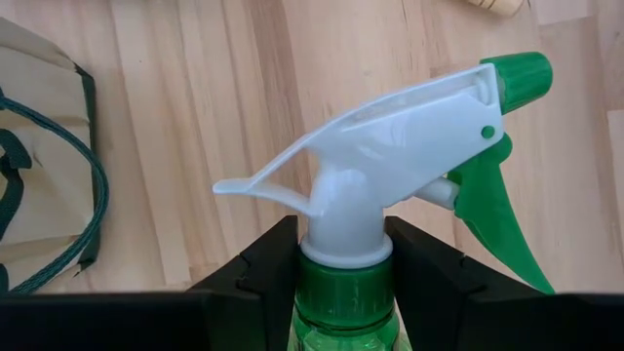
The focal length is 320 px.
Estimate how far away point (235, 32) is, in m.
0.26
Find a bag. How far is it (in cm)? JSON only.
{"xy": [53, 176], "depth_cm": 20.7}
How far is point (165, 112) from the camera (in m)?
0.27
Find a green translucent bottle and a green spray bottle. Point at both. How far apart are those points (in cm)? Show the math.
Green translucent bottle: pixel (345, 320), depth ≈ 8.4 cm
Green spray bottle: pixel (419, 145), depth ≈ 8.2 cm
Offset in the image plane ≈ 5.0 cm
Depth offset = 8.4 - 8.2 = 0.2 cm
Distance = sqrt(offset in the image plane^2 + depth offset^2) = sqrt(5.0^2 + 0.2^2) = 5.0 cm
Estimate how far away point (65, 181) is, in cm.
21.9
